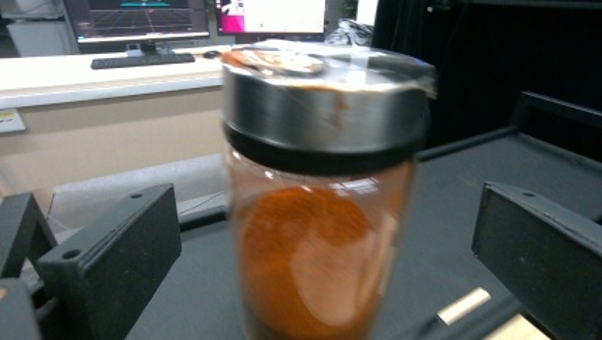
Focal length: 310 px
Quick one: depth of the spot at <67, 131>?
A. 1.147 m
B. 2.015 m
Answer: A.
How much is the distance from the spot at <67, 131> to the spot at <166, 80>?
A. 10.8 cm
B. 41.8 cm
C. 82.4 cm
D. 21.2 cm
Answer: B.
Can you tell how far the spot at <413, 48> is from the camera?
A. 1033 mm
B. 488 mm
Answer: A.
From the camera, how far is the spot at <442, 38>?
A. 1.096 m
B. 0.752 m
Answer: A.
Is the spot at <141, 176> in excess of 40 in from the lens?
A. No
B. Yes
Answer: B.
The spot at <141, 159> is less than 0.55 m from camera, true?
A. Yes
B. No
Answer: B.
